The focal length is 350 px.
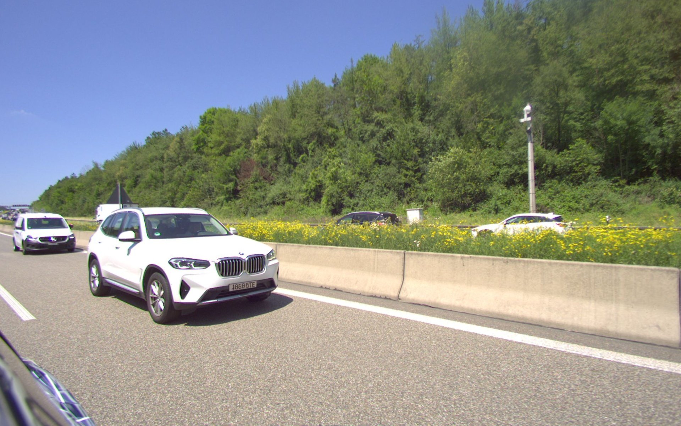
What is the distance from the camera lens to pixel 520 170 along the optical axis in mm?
30917

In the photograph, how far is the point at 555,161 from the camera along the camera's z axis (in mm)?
29715

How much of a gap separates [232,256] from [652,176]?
32.2 m

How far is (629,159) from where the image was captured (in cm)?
2745

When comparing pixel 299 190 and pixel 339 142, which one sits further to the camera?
pixel 339 142

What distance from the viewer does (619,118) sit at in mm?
26147

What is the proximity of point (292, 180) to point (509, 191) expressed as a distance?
35.9 meters

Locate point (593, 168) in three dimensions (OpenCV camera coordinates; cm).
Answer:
(1999, -329, 2742)

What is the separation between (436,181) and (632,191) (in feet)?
46.9

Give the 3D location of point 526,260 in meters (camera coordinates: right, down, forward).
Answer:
(2.66, 0.66, 4.93)

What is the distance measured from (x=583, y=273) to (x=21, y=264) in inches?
636

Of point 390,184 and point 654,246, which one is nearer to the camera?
point 654,246

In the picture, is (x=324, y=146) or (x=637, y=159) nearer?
(x=637, y=159)

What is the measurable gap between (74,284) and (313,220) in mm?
30536

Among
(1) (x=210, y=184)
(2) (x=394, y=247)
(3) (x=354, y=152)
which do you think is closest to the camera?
(2) (x=394, y=247)

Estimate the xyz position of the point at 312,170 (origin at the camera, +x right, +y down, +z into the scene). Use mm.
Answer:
(-3348, -5852, 51660)

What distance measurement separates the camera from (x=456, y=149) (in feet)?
109

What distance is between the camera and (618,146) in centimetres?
2793

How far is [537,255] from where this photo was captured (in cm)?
513

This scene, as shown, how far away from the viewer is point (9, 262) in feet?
42.0

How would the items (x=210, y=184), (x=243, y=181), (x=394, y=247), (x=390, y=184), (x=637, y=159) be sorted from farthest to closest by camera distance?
(x=210, y=184) > (x=243, y=181) > (x=390, y=184) > (x=637, y=159) > (x=394, y=247)

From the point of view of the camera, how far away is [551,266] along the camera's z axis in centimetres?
476

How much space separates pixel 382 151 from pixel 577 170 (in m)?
19.8
